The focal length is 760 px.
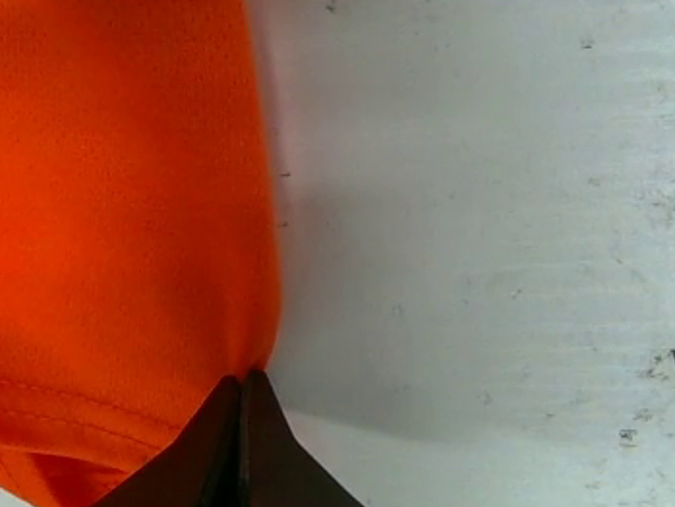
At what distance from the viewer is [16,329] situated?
154 mm

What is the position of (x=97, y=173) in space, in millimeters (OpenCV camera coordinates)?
(-43, -14, 134)

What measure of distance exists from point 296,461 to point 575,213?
57 millimetres

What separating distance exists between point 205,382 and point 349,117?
0.198 feet

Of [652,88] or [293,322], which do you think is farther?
[293,322]

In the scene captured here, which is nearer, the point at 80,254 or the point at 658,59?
the point at 658,59

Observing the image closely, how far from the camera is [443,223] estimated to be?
12.5 cm

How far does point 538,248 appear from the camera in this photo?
123 millimetres

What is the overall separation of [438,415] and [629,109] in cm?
6.2

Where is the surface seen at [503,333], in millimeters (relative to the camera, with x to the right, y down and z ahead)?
(28, 14, 131)

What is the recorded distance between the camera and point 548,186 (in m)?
0.119

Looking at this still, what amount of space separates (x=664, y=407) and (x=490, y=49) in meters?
0.066

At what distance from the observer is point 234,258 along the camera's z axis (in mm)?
136

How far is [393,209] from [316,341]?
0.030 meters

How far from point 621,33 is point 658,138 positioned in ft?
0.052

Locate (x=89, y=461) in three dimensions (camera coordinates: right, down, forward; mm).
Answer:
(-55, 46, 162)

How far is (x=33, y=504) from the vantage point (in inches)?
6.81

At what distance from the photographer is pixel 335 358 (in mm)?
141

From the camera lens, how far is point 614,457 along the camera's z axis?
136 millimetres

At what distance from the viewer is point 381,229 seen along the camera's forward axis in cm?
12.8

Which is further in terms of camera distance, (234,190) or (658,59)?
(234,190)
